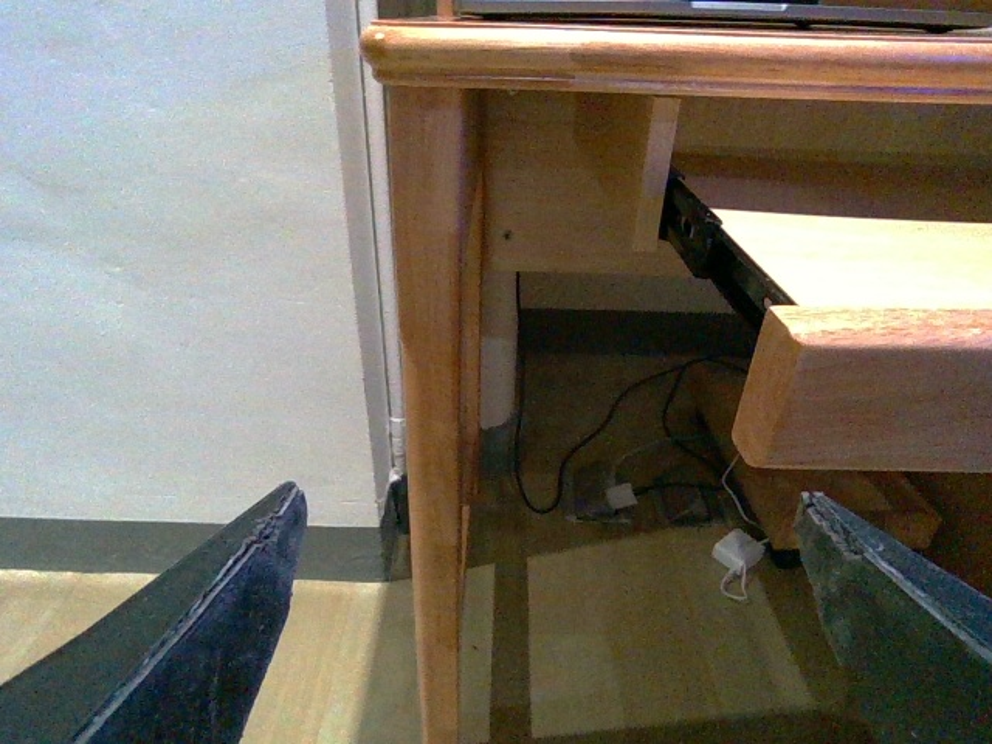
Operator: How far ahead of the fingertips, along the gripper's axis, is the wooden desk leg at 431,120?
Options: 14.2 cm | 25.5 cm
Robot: 25.5 cm
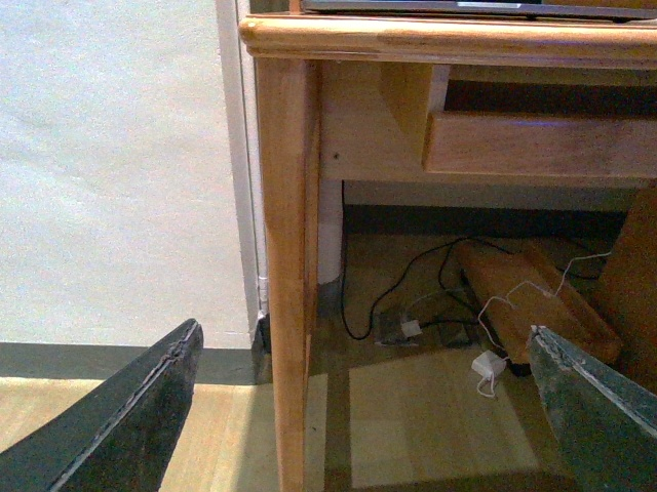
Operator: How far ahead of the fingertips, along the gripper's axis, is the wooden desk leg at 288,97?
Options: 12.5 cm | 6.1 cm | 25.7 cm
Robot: 25.7 cm
